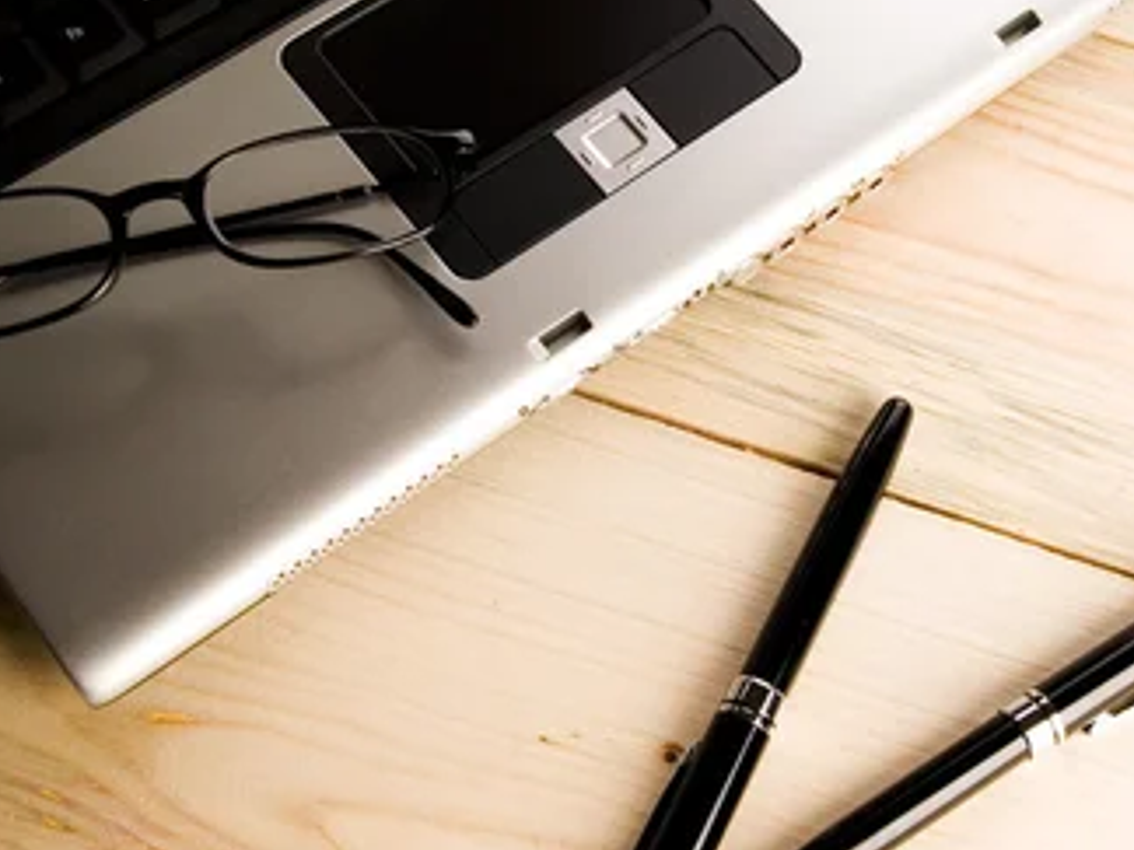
[request] The pen barrel located at [827, 550] — how wide is it in reality, in cm?
[reply] 1.1 centimeters
[request] I want to know how far the eyeglasses is from the camera. Report lengths in cm.
[reply] 59.2 centimeters
[request] From this vantage point, how far off is the pen barrel located at [827, 550], in cm?
[reply] 60.7 centimeters
[request] Please compute the straight-line distance between the black pen located at [740, 722] and the eyeglasses located at [99, 239]. Report lengths in cm.
[reply] 16.4 centimeters
[request] how big is the pen barrel located at [827, 550] lengthwise
Report lengths in cm.
[reply] 6.6 centimeters
[request] Find the distance between the black pen located at [740, 722] and the camera. Report lengths in cm.
[reply] 58.9 centimeters
